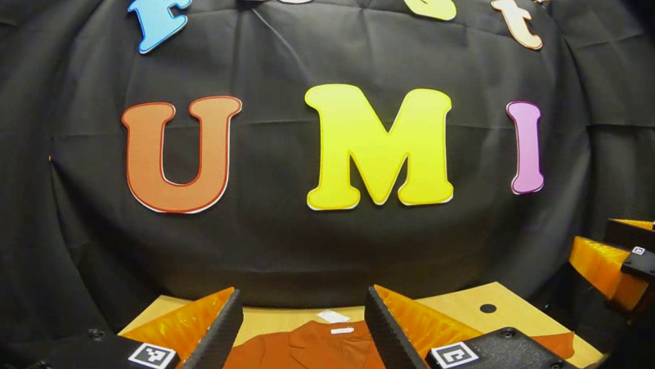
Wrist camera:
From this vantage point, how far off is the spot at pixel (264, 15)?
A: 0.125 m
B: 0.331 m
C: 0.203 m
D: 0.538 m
D
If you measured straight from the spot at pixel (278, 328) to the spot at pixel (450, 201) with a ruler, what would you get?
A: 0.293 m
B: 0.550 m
B
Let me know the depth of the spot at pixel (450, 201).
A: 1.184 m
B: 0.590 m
B
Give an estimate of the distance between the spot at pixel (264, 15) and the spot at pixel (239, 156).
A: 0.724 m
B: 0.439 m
B
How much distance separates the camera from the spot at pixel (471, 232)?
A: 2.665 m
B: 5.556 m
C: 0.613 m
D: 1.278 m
C
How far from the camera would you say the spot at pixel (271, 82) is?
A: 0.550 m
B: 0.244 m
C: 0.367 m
A
